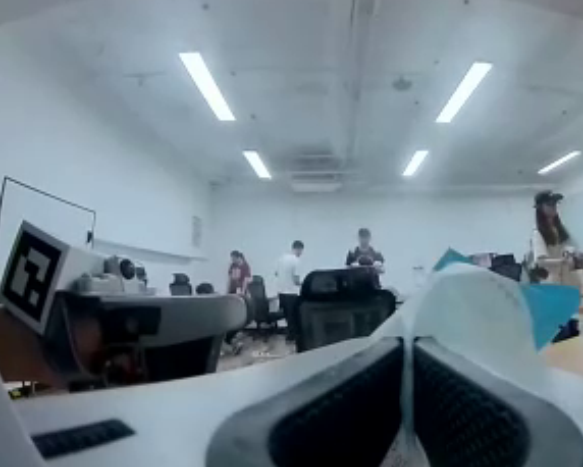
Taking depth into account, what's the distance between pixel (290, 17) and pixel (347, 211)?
about 433.7 cm
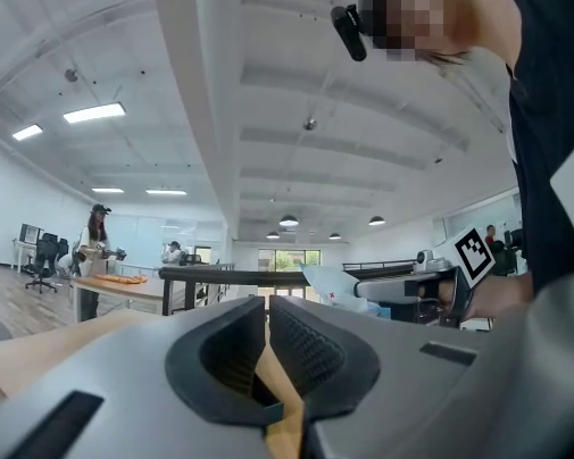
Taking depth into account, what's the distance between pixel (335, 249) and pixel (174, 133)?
about 667.6 cm
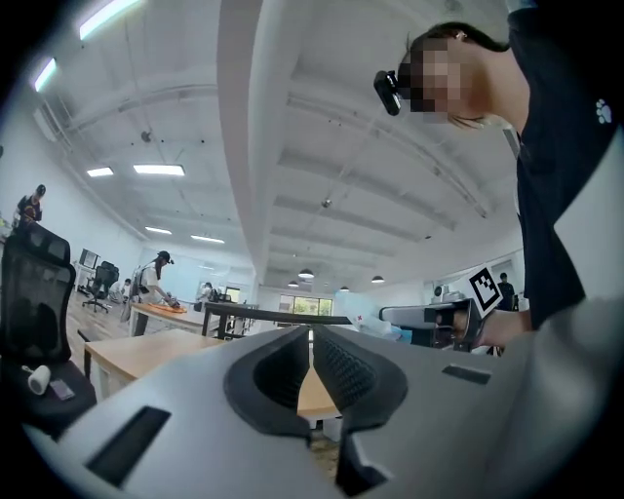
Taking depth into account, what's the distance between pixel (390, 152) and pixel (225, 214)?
about 489.2 cm
